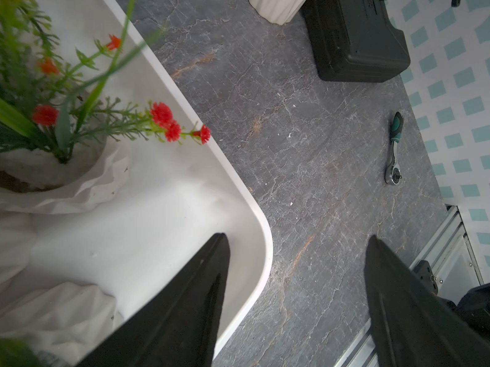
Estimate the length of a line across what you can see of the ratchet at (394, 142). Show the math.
True size ≈ 14.8 cm
Endpoints: (393, 185), (395, 113)
Size in pixels = √((395 - 393)² + (185 - 113)²) = 72 px
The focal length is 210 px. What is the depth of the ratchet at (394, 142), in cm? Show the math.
Distance from the camera = focal length × true size / size in pixels = 210 × 14.8 / 72 = 43.2 cm
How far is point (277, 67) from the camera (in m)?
0.298
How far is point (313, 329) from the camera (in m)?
0.274
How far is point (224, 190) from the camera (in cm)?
17.4
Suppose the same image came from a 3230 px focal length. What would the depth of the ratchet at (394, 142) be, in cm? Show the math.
Distance from the camera = focal length × true size / size in pixels = 3230 × 14.8 / 72 = 663.9 cm
